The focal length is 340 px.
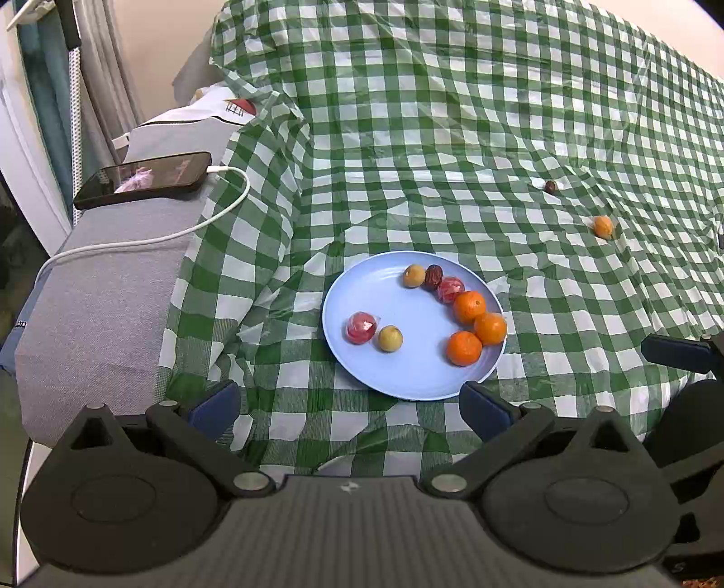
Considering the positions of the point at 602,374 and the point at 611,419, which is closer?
the point at 611,419

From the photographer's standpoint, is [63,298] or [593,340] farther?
[593,340]

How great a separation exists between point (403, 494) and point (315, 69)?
2.238 ft

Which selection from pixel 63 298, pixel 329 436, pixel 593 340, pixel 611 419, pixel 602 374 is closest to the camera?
pixel 611 419

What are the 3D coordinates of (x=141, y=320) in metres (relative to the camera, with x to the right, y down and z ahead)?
(-0.151, 0.014, 0.208)

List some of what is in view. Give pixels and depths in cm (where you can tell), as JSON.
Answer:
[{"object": "white charging cable", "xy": [137, 243]}, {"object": "light blue plate", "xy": [362, 362], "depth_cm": 33.5}, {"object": "small orange fruit", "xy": [603, 226], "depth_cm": 45.5}, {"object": "dark date", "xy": [551, 186], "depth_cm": 53.6}, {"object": "phone", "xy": [145, 180], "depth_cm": 28.7}]

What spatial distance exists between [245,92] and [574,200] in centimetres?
63.4

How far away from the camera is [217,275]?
0.949ft

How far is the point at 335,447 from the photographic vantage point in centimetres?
26.8

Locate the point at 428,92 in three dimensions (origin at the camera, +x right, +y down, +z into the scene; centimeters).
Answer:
(15.2, -41.5, 56.2)

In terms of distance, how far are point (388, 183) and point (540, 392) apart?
41.9 centimetres

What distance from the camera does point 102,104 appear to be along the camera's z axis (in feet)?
1.81

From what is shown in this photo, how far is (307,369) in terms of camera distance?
0.33 meters

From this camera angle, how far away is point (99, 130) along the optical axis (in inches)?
22.90

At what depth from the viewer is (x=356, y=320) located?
0.34 meters

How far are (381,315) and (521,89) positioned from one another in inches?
23.99

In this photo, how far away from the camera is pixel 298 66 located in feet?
1.74

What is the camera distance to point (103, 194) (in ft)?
0.89
